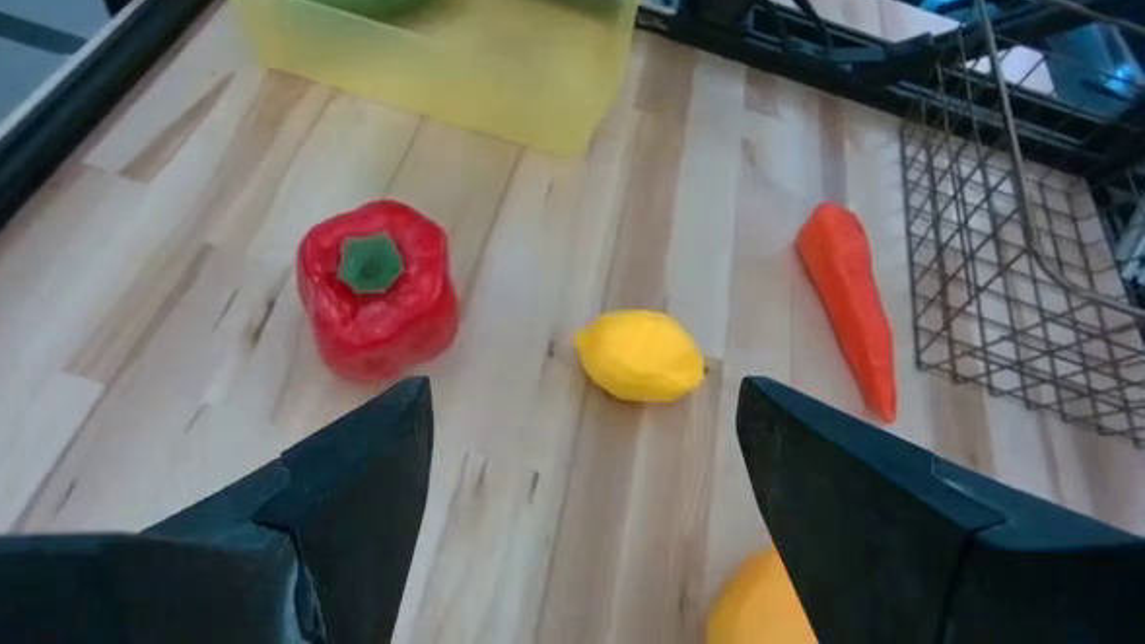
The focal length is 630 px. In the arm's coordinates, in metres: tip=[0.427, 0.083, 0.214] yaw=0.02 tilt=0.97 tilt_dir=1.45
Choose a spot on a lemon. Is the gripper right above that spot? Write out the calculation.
Lemon: at (640, 357)
Where the gripper would land: (458, 608)
Error right in the picture ≈ 0.081 m
Error up in the picture ≈ 0.112 m
Picture right, in the arm's axes = (cos(yaw), sin(yaw)) = (cos(0.02), sin(0.02)) = (1.000, 0.020)
Picture up, in the arm's axes = (-sin(yaw), cos(yaw)) = (-0.020, 1.000)
Move = error right · picture right + error up · picture up = 0.081 · (1.000, 0.020) + 0.112 · (-0.020, 1.000) = (0.079, 0.114) m
New position = tip + move = (0.427, 0.083) + (0.079, 0.114) = (0.506, 0.197) m
Length of the move = √(0.079² + 0.114²) = 0.139 m
Lined up (within 0.02 m)? 0.139 ≥ 0.02, so no
